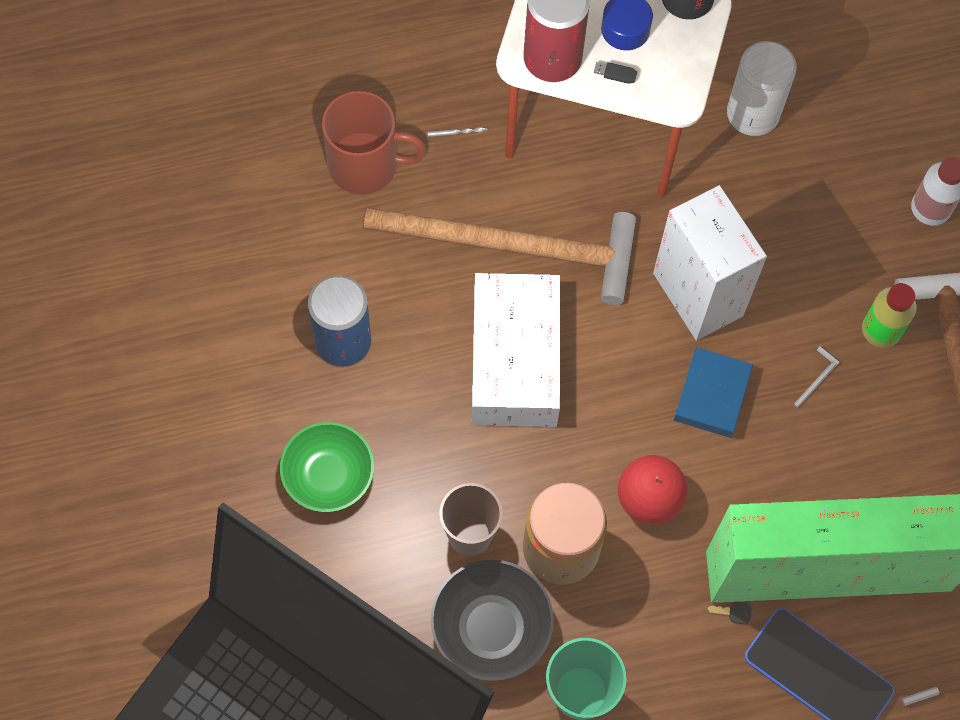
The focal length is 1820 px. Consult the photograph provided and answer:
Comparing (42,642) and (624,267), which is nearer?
(42,642)

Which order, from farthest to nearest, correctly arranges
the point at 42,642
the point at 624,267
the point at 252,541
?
the point at 624,267 → the point at 42,642 → the point at 252,541

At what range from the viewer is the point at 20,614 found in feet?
6.620

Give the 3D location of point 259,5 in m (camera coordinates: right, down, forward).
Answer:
(-0.278, -0.448, 2.301)

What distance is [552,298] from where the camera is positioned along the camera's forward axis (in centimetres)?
209.2

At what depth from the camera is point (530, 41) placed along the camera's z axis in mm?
1974

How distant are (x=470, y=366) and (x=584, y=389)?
136mm

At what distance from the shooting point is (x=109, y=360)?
6.977 feet

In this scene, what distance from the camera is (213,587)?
78.39 inches

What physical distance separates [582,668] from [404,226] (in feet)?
1.846

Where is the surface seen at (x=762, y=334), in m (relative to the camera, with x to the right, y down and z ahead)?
(0.334, -0.030, 2.152)

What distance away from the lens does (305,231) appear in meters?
2.190

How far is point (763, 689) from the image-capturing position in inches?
78.79

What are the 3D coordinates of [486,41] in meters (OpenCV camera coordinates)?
(0.008, -0.400, 2.288)

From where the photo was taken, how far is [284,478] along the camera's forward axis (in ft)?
6.724

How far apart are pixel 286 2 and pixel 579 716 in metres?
0.981

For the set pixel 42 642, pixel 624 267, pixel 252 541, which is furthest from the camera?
pixel 624 267

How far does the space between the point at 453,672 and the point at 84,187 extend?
2.630 feet

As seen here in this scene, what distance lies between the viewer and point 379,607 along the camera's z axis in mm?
2027

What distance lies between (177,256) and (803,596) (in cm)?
83.2

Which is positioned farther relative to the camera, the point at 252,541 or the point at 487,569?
the point at 487,569

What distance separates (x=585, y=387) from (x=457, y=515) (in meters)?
0.220

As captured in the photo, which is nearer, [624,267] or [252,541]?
[252,541]
